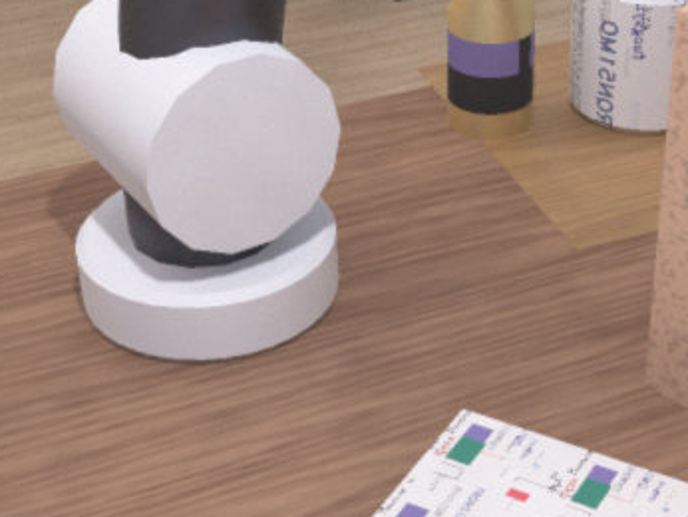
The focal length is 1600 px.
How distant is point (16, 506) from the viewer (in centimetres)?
61.7

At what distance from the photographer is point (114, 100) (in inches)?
25.59

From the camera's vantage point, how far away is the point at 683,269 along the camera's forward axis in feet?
2.034

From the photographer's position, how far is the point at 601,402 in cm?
65.5
